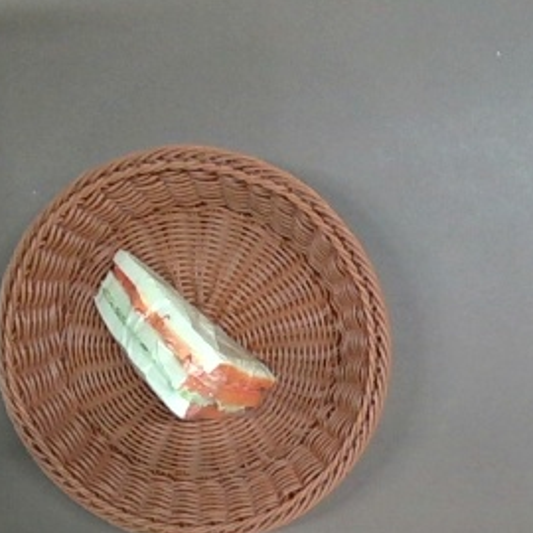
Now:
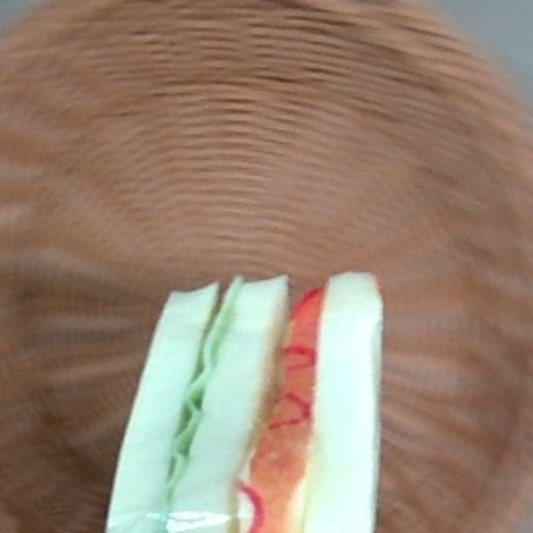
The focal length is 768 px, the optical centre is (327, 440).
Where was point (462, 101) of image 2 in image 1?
[291, 200]
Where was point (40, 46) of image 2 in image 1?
[58, 215]
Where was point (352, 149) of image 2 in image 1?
[239, 234]
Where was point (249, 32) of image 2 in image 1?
[170, 185]
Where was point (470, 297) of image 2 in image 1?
[324, 301]
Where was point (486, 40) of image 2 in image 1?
[299, 162]
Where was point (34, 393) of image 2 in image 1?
[81, 416]
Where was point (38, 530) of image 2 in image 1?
[104, 493]
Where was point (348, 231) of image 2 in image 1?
[247, 280]
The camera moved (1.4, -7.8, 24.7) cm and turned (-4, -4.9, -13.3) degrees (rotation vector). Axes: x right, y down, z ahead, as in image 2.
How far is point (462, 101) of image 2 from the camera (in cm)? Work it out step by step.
In image 1: (291, 200)
Lens distortion: small
Corrected for the turn = (291, 200) rotated by (4, 4.9, 13.3) degrees = (420, 145)
Disparity in y = 145 − 101 = 44 px
Pixels from centre = 145 − 440 = -295 px
Depth = (focal length × move down − pixels from centre × move ahead) ÷ disparity = (768 × (-7.8) − (-295) × 24.7) ÷ 44 = (-5990.4 − (-7286.5)) ÷ 44 = 1296.1 ÷ 44 = 29.5 cm
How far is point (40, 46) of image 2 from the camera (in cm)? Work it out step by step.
In image 1: (58, 215)
Lens distortion: small
Corrected for the turn = (58, 215) rotated by (4, 4.9, 13.3) degrees = (188, 113)
Disparity in x = 188 − 40 = 148 px
Pixels from centre = 188 − 327 = -139 px
Depth = (focal length × move right − pixels from centre × move ahead) ÷ disparity = (768 × 1.4 − (-139) × 24.7) ÷ 148 = (1075.2 − (-3433.3)) ÷ 148 = 4508.5 ÷ 148 = 30.5 cm
